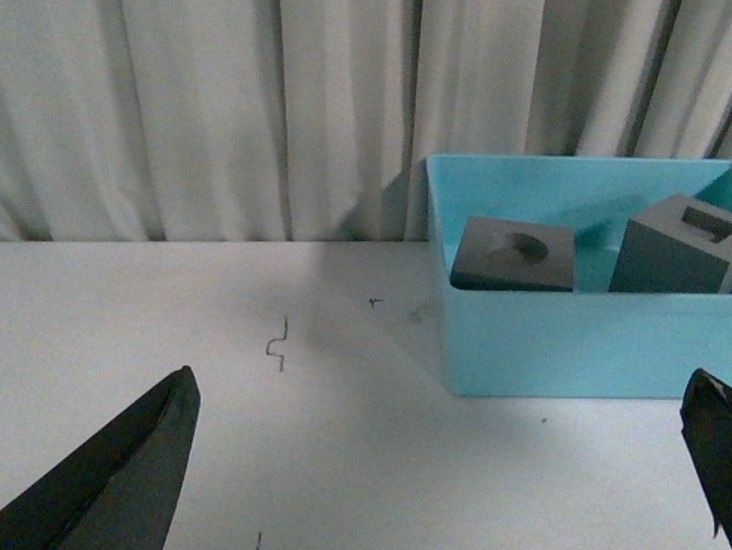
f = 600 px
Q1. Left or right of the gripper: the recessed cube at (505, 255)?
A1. From what I can see, right.

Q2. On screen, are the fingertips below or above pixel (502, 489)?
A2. The fingertips appear above pixel (502, 489) in the image.

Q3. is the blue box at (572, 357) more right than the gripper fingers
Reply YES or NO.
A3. YES.

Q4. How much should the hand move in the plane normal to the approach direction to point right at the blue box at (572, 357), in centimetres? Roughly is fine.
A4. It's 13 centimetres right and 21 centimetres down in the gripper's frame.

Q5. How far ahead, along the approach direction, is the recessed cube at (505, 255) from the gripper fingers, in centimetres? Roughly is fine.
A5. I'd say 34 centimetres.

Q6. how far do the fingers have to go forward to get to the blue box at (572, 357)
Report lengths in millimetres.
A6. 254 millimetres more.

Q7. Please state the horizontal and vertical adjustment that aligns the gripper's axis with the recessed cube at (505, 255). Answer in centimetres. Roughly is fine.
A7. Shift 10 centimetres right and 17 centimetres down.

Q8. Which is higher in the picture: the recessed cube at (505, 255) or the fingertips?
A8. The recessed cube at (505, 255) is higher in the picture.

